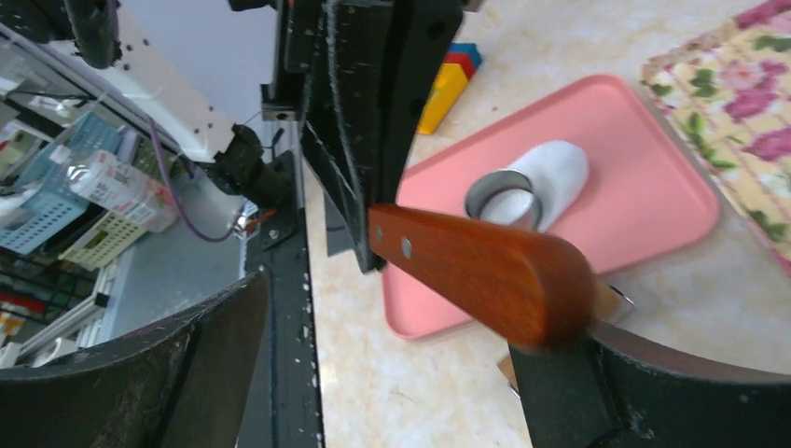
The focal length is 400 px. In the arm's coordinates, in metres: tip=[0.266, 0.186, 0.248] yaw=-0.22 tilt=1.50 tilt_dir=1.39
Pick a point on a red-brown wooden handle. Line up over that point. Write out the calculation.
Red-brown wooden handle: at (515, 275)
Spot straight below the gripper: (539, 405)
Offset right in the picture ≈ 0.054 m, ignoring height (the point only appears left of the landing spot because of the viewpoint)
Offset up in the picture ≈ -0.031 m, ignoring height (the point only appears above the landing spot because of the viewpoint)
Picture right, in the arm's axes = (cos(yaw), sin(yaw)) = (cos(-0.22), sin(-0.22)) = (0.976, -0.218)
Picture up, in the arm's axes = (-sin(yaw), cos(yaw)) = (0.218, 0.976)
Move = offset right · picture right + offset up · picture up = 0.054 · (0.976, -0.218) + (-0.031) · (0.218, 0.976) = (0.046, -0.042) m
Goal = tip + move = (0.266, 0.186) + (0.046, -0.042) = (0.312, 0.144) m
Distance to move = √(0.046² + (-0.042)²) = 0.062 m
Lined up before moving (within 0.02 m)? 0.062 ≥ 0.02, so no
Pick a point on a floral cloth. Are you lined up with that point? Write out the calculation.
Floral cloth: at (717, 83)
Spot straight below the gripper: (539, 405)
Offset right in the picture ≈ 0.216 m
Offset up in the picture ≈ 0.246 m
Picture right, in the arm's axes = (cos(yaw), sin(yaw)) = (cos(-0.22), sin(-0.22)) = (0.976, -0.218)
Picture up, in the arm's axes = (-sin(yaw), cos(yaw)) = (0.218, 0.976)
Move = offset right · picture right + offset up · picture up = 0.216 · (0.976, -0.218) + 0.246 · (0.218, 0.976) = (0.264, 0.193) m
Goal = tip + move = (0.266, 0.186) + (0.264, 0.193) = (0.530, 0.379) m
Distance to move = √(0.264² + 0.193²) = 0.327 m
Lined up (within 0.02 m)? 0.327 ≥ 0.02, so no
